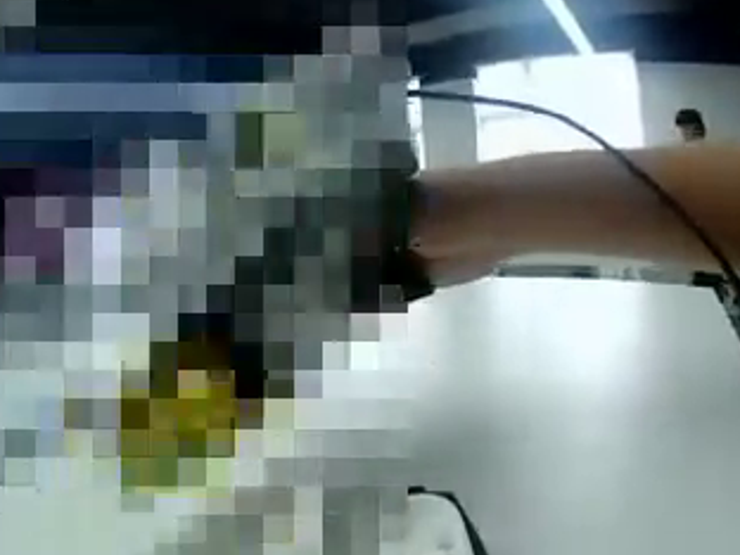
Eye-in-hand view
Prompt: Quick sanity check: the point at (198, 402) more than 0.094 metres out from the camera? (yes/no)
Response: Yes

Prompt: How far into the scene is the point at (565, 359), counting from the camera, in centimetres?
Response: Roughly 37.1 centimetres.

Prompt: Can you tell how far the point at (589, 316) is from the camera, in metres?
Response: 0.520 metres, roughly.

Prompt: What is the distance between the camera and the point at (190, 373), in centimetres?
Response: Estimated at 17.3 centimetres.

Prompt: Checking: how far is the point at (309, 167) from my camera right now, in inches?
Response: Somewhere near 7.5 inches.

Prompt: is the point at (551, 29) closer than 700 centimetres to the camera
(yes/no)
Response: Yes

